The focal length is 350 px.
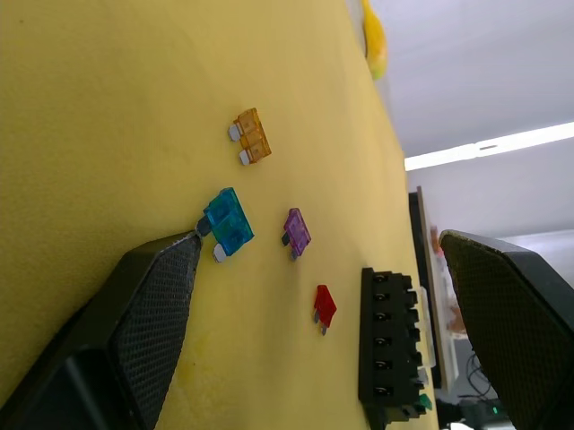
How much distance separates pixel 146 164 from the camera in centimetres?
8.9

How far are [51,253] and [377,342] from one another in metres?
0.206

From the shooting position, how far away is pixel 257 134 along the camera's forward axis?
0.135m

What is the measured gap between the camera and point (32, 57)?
0.220ft

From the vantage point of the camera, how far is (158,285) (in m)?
0.069

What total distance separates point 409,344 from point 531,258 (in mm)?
176

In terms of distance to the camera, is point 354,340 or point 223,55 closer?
point 223,55

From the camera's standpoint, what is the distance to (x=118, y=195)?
80mm

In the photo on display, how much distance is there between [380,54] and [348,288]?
0.428 m

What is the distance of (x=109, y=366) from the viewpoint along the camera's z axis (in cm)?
5.5

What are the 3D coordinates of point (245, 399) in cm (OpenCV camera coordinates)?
(-1.3, 5.7, 10.6)

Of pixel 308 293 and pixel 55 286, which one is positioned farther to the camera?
pixel 308 293

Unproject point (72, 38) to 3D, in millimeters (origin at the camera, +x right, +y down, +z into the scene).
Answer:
(-47, -38, 75)

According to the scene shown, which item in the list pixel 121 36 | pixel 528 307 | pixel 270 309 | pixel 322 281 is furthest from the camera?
pixel 322 281

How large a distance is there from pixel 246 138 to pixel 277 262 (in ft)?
0.167

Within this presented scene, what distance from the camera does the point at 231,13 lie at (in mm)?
143

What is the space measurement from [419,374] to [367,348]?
35mm

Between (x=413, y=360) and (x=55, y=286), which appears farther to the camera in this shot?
(x=413, y=360)

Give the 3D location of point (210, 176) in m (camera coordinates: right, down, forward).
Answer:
(-0.025, -0.012, 0.112)

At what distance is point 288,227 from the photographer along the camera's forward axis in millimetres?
153

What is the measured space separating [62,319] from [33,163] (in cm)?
2.9

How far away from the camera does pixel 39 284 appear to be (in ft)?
0.203

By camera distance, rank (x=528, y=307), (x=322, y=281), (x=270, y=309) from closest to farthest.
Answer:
(x=528, y=307), (x=270, y=309), (x=322, y=281)
